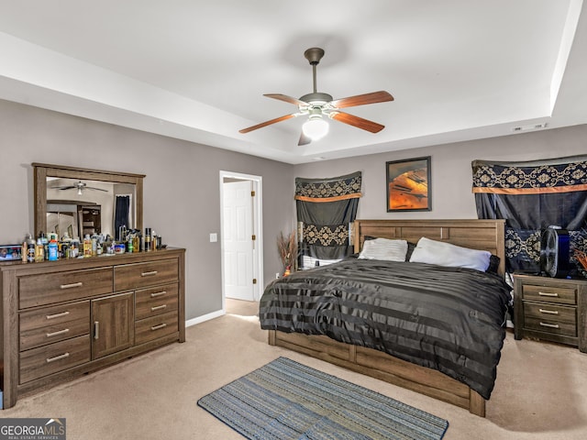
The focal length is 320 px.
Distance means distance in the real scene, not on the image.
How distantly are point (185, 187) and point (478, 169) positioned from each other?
12.4ft

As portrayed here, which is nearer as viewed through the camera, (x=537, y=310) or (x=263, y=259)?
(x=537, y=310)

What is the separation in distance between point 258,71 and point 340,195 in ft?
9.57

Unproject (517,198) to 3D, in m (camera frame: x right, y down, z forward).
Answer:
(2.74, -0.26, 3.94)

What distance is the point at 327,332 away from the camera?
2895 mm

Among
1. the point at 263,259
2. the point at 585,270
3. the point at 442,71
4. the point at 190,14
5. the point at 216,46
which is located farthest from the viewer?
the point at 263,259

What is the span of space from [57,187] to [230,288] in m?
3.20

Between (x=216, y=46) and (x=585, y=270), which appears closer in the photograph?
(x=216, y=46)

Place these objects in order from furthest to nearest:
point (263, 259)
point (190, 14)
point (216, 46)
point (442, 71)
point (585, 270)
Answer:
point (263, 259) → point (585, 270) → point (442, 71) → point (216, 46) → point (190, 14)

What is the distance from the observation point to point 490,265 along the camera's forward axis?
3834mm

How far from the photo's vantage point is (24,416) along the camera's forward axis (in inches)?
88.2

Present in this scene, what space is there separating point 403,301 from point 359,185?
290 cm

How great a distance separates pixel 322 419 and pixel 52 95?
3.23 meters

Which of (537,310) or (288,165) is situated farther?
(288,165)

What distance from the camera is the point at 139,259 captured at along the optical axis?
10.3 feet

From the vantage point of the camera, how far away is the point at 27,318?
2.43 m

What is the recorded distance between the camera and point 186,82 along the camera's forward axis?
3.11 meters

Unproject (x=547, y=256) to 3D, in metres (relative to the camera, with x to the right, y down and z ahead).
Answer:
(2.81, 0.40, 3.57)

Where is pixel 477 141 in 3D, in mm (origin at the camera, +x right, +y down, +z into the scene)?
(2415, -1030, 4234)

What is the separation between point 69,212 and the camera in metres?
3.04

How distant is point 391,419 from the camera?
2.16 meters

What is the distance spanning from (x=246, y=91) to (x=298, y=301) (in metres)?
2.20

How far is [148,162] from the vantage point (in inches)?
147
